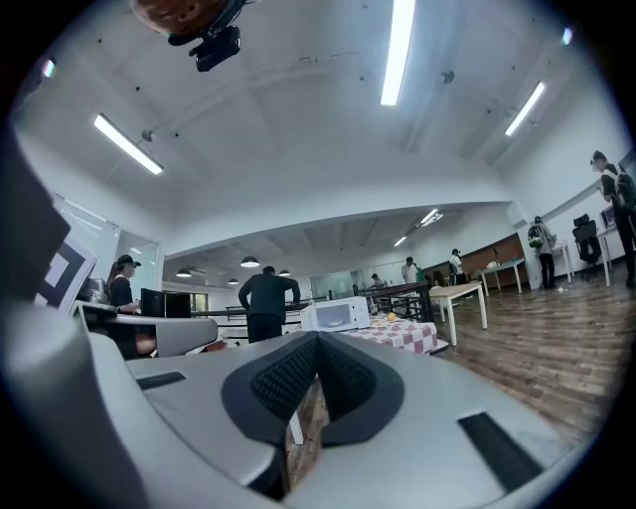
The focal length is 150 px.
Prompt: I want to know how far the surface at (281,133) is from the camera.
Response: It's roughly 188.1 cm from the lens.

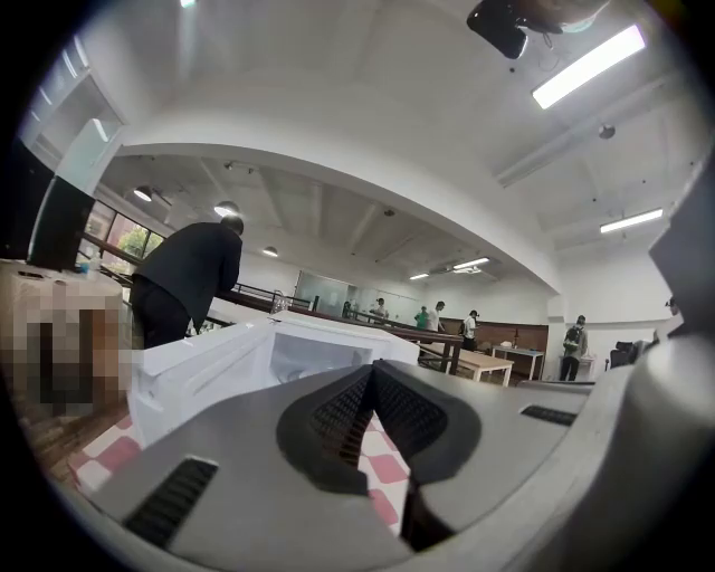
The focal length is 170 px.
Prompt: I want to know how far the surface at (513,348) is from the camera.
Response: It's roughly 308.3 cm from the lens.

